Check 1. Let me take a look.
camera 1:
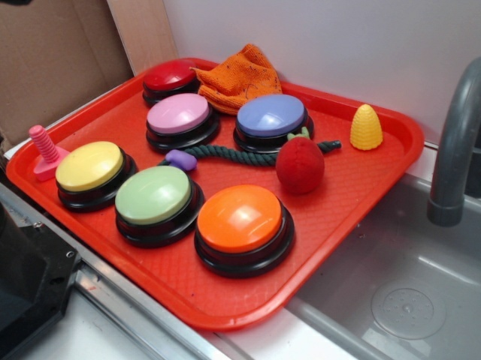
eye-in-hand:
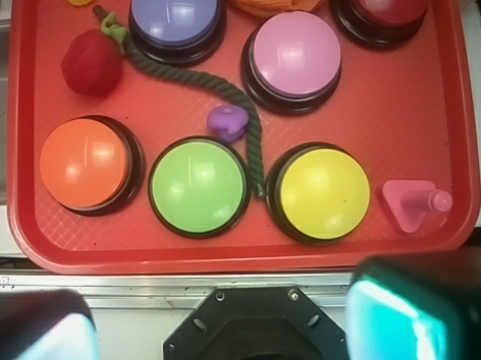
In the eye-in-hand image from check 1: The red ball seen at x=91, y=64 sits 10 in from the camera.
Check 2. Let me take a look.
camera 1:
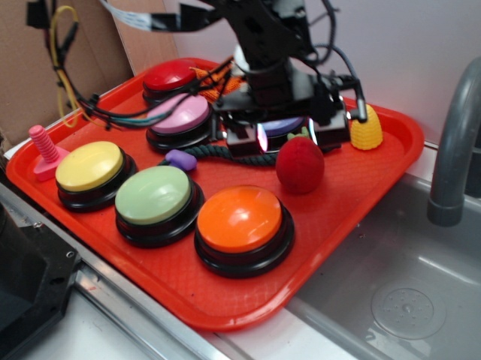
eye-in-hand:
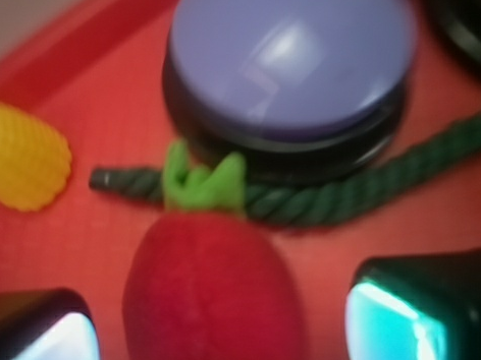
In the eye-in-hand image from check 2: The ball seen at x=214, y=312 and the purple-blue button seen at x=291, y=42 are 3 in apart.
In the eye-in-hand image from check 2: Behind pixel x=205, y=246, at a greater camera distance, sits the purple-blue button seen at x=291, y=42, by 1 in.
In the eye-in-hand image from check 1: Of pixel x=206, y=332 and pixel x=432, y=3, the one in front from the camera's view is pixel x=206, y=332.
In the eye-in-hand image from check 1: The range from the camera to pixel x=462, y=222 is 11 in.
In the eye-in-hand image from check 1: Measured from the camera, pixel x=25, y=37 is 11 in away.
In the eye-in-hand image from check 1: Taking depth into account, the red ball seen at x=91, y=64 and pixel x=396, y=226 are 11 in apart.
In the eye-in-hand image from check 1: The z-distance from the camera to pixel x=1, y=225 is 11 in.
